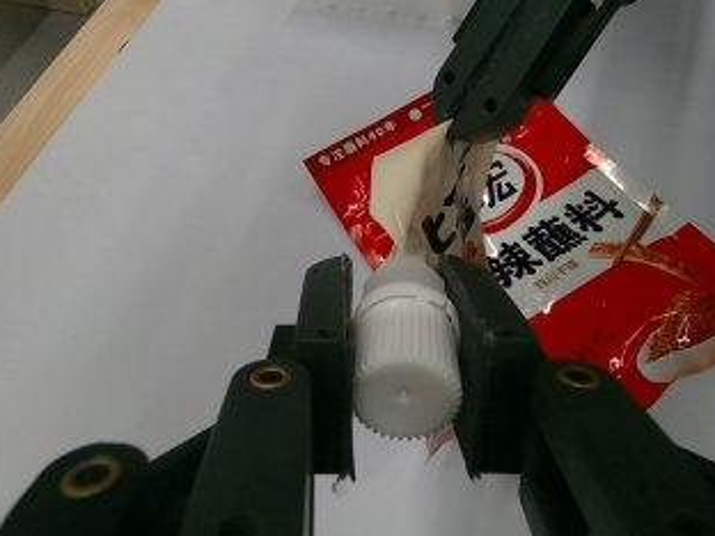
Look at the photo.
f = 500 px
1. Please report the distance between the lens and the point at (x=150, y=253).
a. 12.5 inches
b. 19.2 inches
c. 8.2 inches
a.
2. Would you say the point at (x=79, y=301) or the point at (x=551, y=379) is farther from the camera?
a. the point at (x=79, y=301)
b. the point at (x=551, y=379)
a.
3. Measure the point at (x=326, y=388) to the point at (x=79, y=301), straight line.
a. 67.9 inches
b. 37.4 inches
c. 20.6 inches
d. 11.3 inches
d.
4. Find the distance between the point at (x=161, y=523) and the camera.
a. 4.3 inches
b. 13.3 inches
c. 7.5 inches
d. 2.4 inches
d.
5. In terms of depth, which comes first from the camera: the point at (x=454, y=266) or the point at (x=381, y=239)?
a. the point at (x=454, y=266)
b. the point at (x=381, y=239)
a.
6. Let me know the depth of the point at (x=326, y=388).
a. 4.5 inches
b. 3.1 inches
b.
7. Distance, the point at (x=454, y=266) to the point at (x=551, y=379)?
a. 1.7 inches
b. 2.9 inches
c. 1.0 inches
a.
